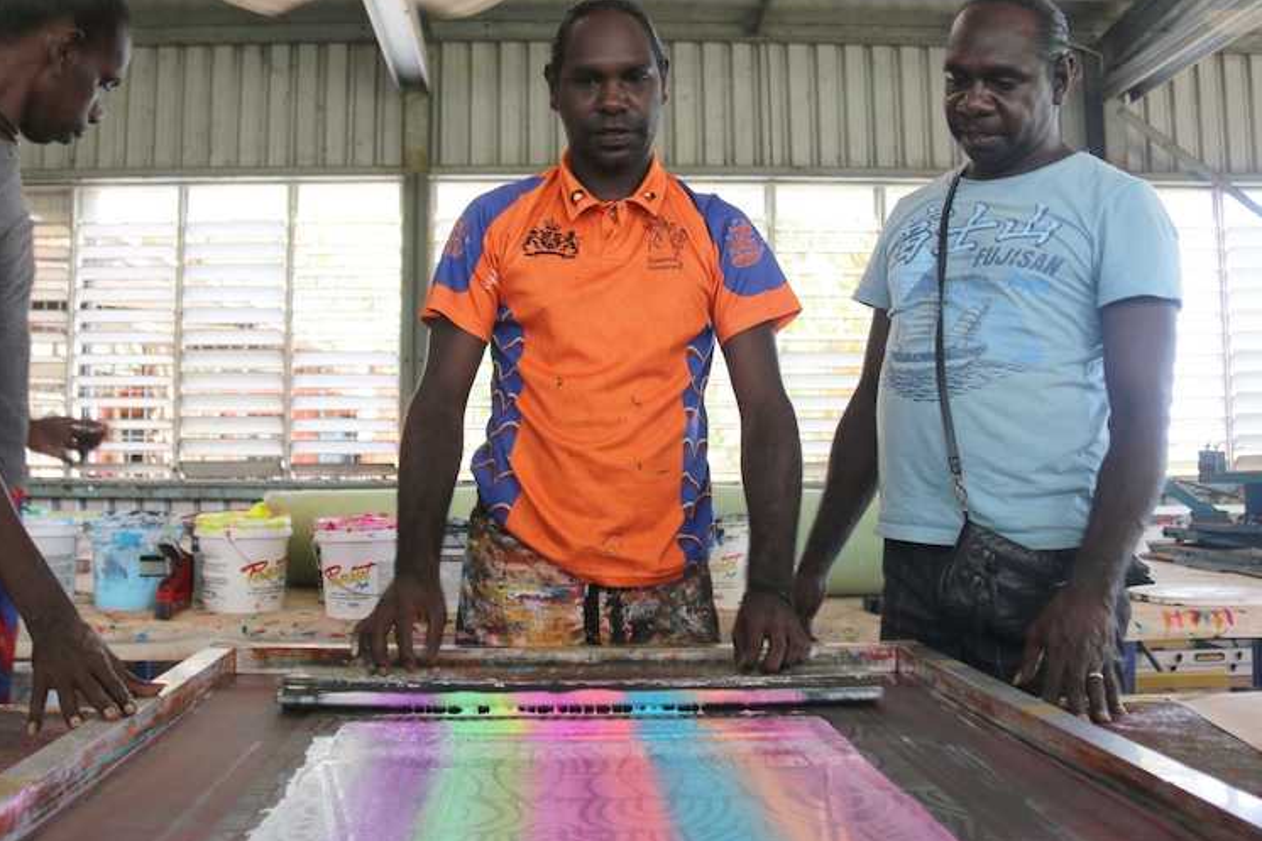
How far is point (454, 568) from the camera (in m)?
2.79
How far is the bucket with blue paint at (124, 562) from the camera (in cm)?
282.8
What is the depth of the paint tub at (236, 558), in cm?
276.6
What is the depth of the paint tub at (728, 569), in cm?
290.6
